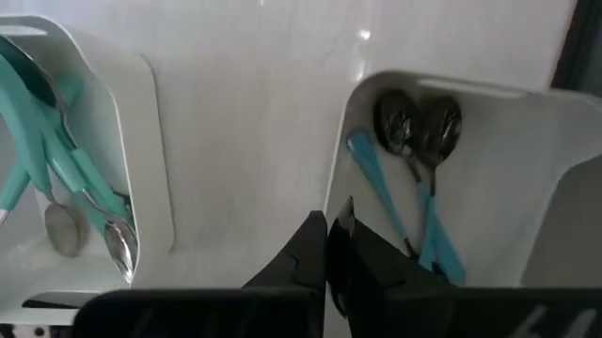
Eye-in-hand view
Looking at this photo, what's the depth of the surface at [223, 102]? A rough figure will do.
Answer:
roughly 25cm
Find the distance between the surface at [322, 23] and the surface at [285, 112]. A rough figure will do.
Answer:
roughly 7cm
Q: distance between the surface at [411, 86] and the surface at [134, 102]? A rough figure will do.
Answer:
roughly 21cm
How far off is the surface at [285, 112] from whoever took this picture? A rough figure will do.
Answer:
roughly 25cm
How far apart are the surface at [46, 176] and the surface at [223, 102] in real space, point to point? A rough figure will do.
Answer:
roughly 14cm
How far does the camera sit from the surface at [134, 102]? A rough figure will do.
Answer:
roughly 21cm
